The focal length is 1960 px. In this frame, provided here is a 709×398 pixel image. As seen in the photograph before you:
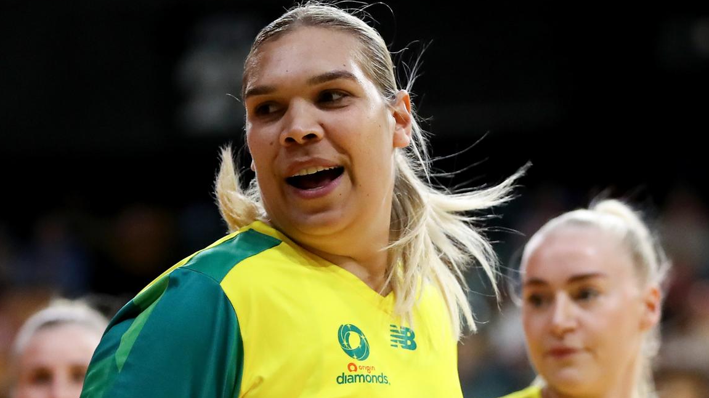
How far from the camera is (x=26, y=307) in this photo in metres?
14.8

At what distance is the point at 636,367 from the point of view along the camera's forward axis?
6.53 meters

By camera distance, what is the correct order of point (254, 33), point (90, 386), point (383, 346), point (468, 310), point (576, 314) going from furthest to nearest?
1. point (254, 33)
2. point (576, 314)
3. point (468, 310)
4. point (383, 346)
5. point (90, 386)

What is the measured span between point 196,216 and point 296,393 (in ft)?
43.4

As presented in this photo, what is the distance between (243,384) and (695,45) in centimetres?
1250

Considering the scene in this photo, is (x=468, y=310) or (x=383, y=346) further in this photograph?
(x=468, y=310)

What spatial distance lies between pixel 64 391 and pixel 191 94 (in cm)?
1051

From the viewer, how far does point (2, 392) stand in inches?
508

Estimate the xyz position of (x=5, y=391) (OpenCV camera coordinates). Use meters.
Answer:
(-2.29, 1.26, 12.84)

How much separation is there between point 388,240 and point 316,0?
64 centimetres

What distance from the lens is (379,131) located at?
4399 mm

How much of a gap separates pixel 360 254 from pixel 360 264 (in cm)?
4

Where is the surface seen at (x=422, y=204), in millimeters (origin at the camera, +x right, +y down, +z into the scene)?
(173, 14, 4956)

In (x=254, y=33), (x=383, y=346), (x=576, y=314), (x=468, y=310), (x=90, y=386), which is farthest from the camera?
(x=254, y=33)

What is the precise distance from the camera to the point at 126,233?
658 inches

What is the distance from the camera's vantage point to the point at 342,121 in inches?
166

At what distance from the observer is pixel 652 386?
8.04 meters

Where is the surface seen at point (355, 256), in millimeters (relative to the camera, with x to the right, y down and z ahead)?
(1, 135, 4570)

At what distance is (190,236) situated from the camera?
55.5 ft

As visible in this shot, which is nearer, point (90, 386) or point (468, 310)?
point (90, 386)

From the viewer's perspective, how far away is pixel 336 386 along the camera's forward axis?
13.0 feet

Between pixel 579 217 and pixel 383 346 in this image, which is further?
pixel 579 217

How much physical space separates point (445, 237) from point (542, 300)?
1217 millimetres
